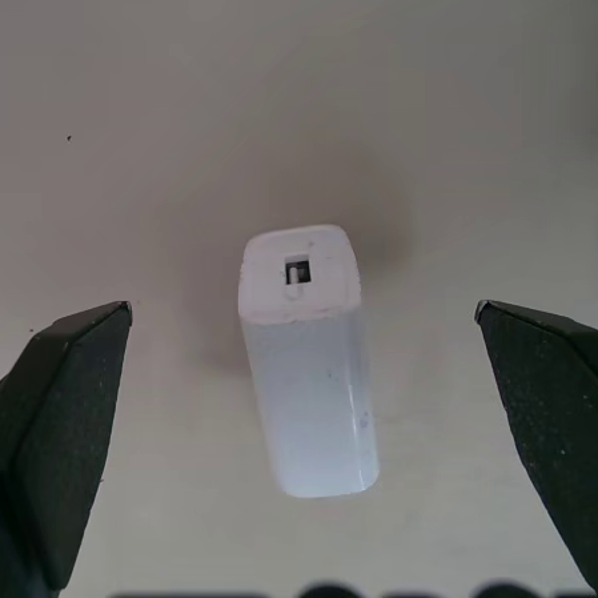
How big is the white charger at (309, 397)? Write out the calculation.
True span: about 5.5 cm
Endpoints: (292, 229), (320, 495)
Apparent span = sqrt((320 - 292)^2 + (495 - 229)^2) = 267 px
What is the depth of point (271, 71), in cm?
10.0
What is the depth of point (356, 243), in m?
0.115
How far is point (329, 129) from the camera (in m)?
0.105
